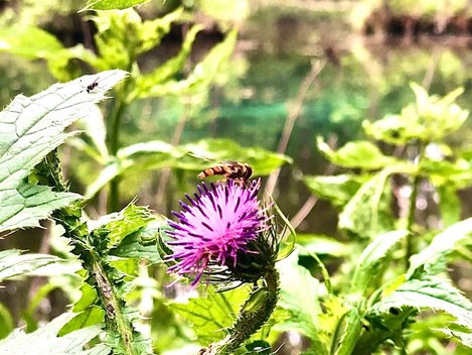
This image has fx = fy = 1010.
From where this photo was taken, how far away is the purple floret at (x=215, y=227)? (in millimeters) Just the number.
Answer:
215
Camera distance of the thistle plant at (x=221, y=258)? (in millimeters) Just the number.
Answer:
213
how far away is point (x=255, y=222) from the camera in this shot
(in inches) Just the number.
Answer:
8.5
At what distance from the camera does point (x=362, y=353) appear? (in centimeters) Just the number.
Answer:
28.7
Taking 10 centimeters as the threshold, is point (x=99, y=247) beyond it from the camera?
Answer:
Yep
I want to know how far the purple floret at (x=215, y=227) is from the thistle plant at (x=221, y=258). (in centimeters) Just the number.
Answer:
0.7
